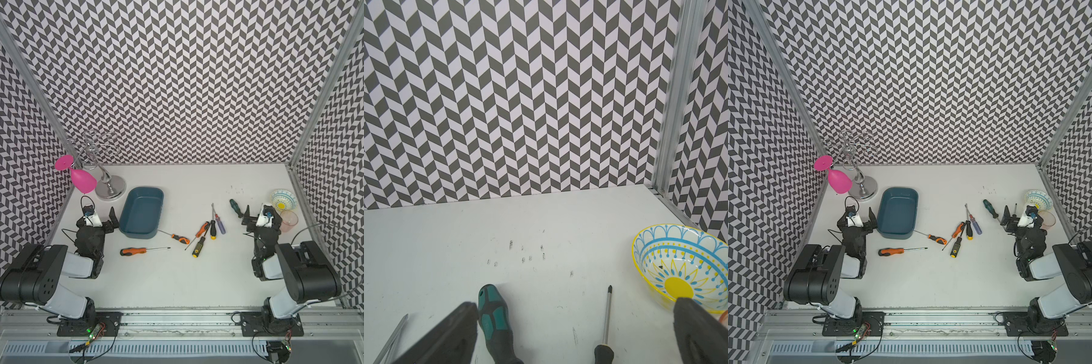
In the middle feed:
Q: Report the depth value at the patterned bowl at (694,271).
A: 0.244 metres
Q: Report the depth value at the black-handled screwdriver at (607,314).
A: 0.220 metres
Q: Report the depth value at the spot at pixel (529,120).
A: 0.450 metres
Q: Report the depth value at the spot at pixel (555,259).
A: 0.302 metres
